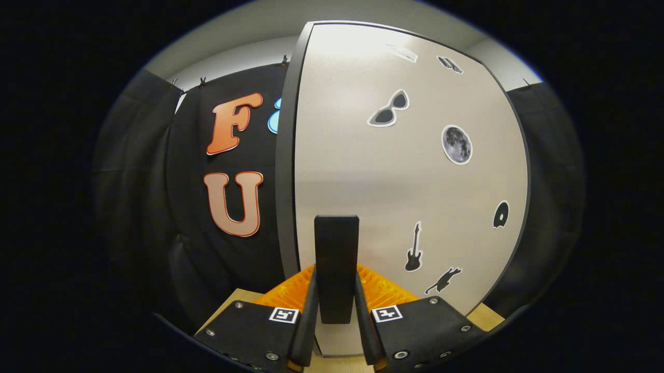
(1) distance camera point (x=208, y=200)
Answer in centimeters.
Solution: 63.0 centimetres
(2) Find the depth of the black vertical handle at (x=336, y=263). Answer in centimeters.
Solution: 11.8 centimetres
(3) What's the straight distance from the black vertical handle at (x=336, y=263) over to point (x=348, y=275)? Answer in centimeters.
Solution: 1.6 centimetres
